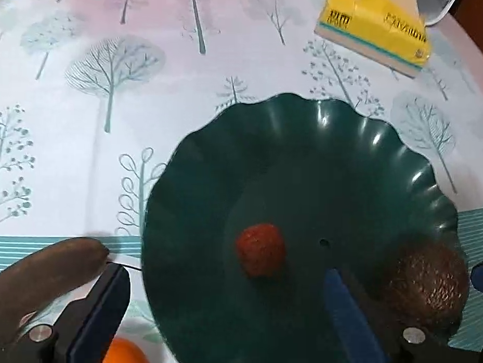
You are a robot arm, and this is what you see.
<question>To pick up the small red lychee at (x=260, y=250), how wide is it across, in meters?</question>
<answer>Around 0.029 meters.</answer>
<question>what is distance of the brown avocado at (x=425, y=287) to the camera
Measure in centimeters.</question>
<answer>Around 15.4 centimeters.</answer>
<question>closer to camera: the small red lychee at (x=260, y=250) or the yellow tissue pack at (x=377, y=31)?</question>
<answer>The small red lychee.</answer>
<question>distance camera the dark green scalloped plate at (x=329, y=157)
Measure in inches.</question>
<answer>Around 9.7 inches.</answer>
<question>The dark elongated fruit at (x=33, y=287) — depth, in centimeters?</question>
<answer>Around 16.1 centimeters.</answer>
